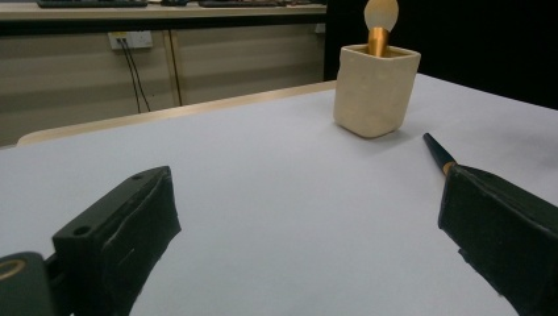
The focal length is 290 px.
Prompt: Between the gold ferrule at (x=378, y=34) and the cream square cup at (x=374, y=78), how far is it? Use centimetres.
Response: 8.5 centimeters

